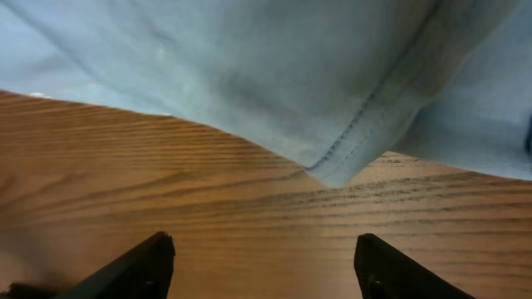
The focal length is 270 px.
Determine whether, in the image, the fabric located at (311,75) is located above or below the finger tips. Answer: Above
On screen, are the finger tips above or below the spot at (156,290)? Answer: Above
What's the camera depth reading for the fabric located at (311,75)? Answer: About 10.6 centimeters
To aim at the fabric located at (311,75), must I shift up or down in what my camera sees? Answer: Up
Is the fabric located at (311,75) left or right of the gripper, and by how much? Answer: 1.9 centimeters to the right
